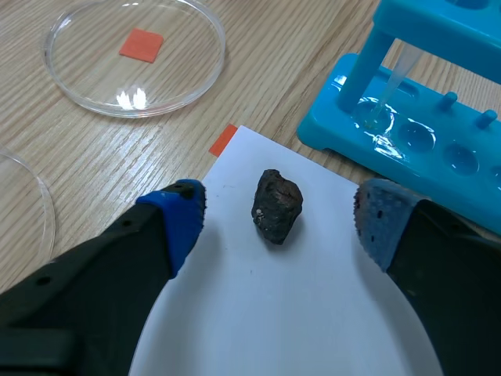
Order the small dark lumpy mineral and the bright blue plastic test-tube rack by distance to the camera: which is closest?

The small dark lumpy mineral.

